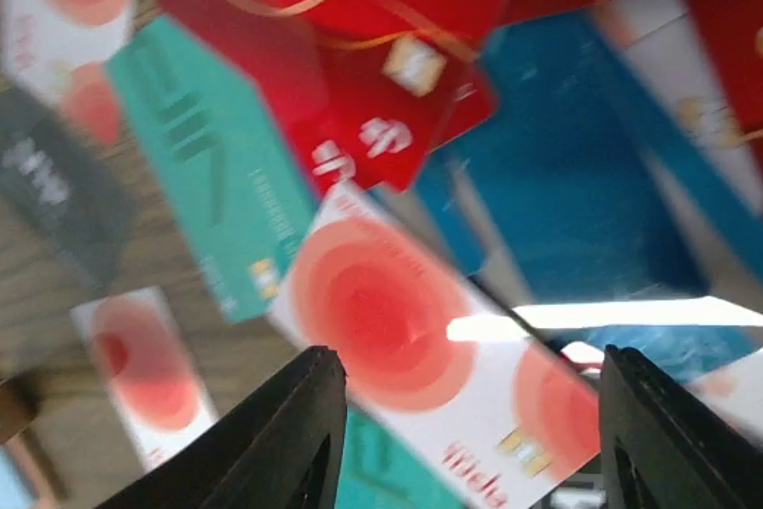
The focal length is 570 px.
Q: Going to the teal card located at (234, 184) after the black Vip card located at (51, 180), would the gripper head right or left?
1) right
2) left
A: 1
Q: Starting above the black Vip card located at (51, 180), does the gripper need to move right in the image to reach the teal card located at (234, 184)?
1) no
2) yes
A: 2
